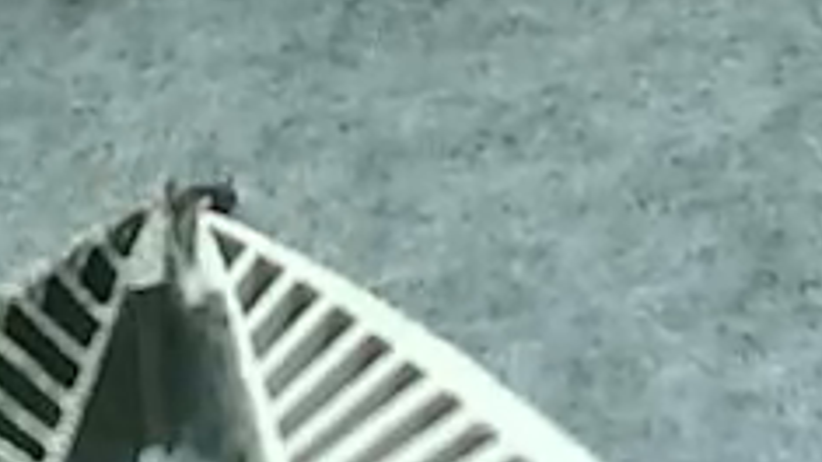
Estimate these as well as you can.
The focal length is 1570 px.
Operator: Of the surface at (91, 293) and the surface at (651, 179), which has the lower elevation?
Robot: the surface at (651, 179)
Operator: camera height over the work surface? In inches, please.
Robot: 8.0 inches
